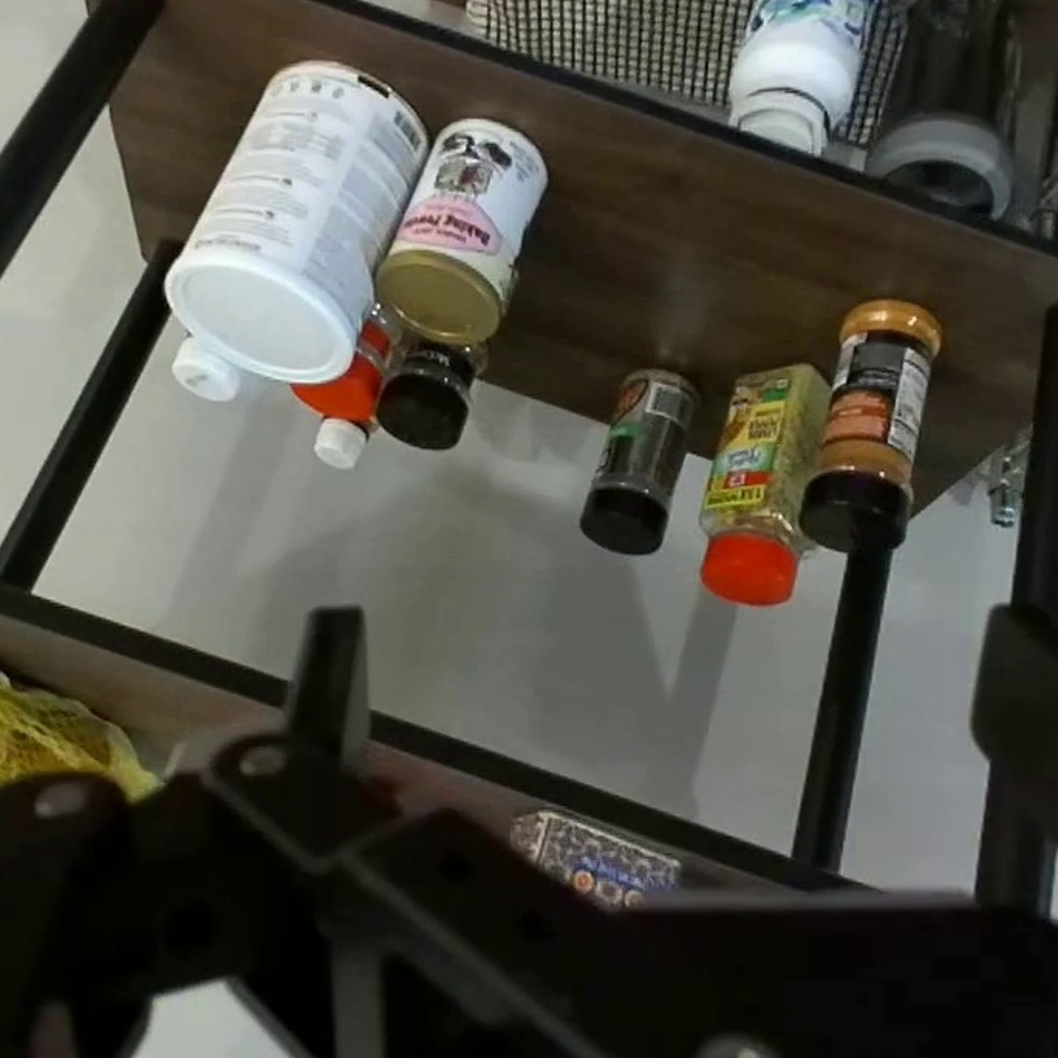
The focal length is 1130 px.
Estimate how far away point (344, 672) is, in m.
0.138
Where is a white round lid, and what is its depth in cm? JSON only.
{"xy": [251, 305], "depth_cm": 58.7}
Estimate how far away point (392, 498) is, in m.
0.956
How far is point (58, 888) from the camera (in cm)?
9.5
